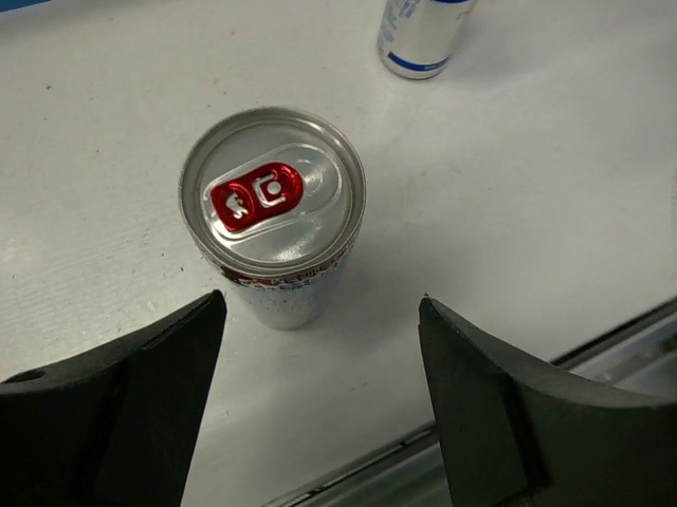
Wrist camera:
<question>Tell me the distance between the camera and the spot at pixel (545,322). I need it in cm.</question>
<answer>Estimated at 25.2 centimeters.</answer>
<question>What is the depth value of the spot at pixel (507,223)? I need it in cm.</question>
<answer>Estimated at 26.6 centimeters.</answer>
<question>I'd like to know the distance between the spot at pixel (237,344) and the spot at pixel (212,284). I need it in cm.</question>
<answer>Around 3.8 centimeters, point to point.</answer>
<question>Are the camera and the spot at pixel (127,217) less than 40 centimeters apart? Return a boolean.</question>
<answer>True</answer>
